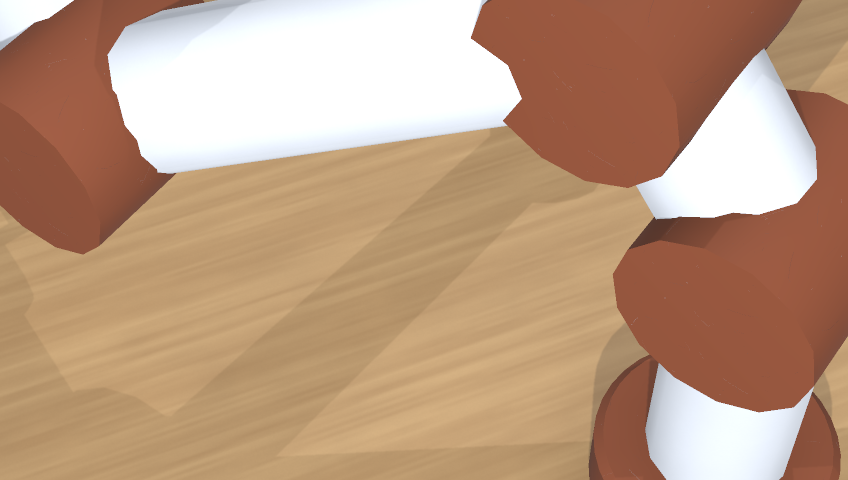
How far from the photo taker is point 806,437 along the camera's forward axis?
73.3cm

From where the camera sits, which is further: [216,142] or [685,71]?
[216,142]

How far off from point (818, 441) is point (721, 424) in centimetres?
8.8

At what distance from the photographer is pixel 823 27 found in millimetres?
940

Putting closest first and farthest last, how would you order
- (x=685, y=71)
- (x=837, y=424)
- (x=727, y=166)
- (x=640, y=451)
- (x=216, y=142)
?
1. (x=685, y=71)
2. (x=727, y=166)
3. (x=216, y=142)
4. (x=640, y=451)
5. (x=837, y=424)

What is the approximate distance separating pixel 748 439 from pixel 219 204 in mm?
320

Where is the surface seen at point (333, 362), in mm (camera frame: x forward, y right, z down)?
(799, -44, 59)

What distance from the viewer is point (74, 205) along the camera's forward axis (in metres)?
0.64

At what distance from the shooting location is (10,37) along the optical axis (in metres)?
0.66

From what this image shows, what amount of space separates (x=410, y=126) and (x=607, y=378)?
0.24m

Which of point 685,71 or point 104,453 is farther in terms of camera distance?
point 104,453

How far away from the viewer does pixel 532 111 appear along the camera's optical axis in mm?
579

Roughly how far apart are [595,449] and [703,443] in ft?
0.21

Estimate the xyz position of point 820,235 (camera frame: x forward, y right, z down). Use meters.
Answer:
(0.582, 0.140, -0.002)

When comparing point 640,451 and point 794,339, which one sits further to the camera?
point 640,451

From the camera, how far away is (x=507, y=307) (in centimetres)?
81.9

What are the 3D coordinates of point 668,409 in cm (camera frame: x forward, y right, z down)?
(68.8, 10.2, 7.1)

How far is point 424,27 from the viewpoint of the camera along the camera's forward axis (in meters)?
0.58

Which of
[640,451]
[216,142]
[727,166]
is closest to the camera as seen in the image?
[727,166]

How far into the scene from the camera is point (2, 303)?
2.690ft

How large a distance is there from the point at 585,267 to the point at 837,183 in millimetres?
253

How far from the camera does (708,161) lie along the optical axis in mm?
572

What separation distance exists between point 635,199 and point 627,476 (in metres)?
0.19
